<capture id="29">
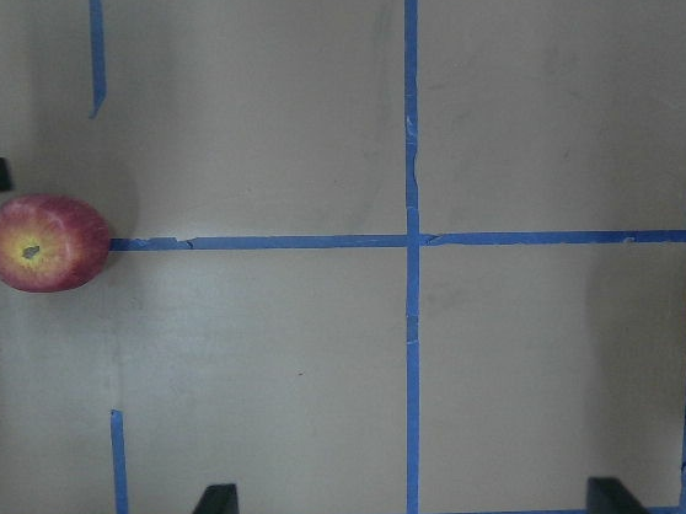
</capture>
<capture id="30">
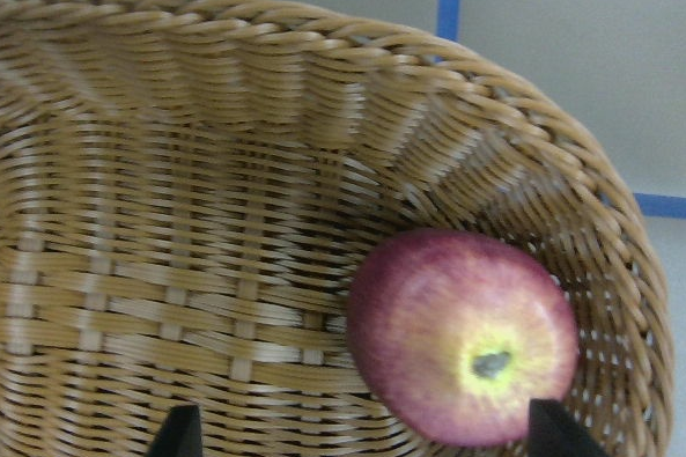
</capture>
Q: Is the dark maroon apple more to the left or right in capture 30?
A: right
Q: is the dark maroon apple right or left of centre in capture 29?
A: left
